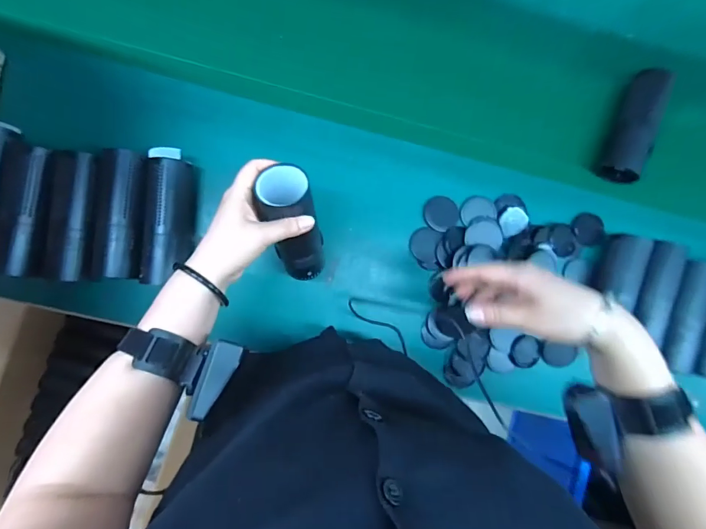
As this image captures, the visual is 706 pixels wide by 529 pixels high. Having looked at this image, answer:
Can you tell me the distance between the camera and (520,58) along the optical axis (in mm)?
774

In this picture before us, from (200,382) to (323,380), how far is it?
11.2cm

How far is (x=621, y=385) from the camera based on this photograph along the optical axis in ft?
1.053

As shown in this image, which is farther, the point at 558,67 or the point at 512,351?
the point at 558,67

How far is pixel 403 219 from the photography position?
58.8cm

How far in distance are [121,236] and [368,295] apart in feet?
1.095

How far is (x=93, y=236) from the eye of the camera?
501 millimetres

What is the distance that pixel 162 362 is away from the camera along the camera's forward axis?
0.324 meters

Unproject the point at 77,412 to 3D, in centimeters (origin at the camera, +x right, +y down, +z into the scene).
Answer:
(-21.4, 11.5, 30.8)

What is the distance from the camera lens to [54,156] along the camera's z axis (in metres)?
0.499

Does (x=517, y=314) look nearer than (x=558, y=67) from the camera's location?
Yes

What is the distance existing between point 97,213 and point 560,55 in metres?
0.823

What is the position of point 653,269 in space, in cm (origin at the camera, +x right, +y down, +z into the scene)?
(42.6, 0.7, 56.3)

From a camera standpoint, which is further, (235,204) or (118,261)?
(118,261)

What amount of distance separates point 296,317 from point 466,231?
0.907ft

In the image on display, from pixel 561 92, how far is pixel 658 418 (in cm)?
66.5

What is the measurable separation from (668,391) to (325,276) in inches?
15.64

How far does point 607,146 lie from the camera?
0.615 m

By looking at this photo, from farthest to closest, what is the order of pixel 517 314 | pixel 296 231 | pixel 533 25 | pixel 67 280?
pixel 533 25, pixel 67 280, pixel 296 231, pixel 517 314

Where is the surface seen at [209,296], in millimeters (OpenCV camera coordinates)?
(-133, 29, 368)

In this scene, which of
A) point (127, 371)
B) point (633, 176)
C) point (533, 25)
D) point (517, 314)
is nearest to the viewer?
point (127, 371)

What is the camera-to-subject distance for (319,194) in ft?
1.930

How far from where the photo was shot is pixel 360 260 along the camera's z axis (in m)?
0.578
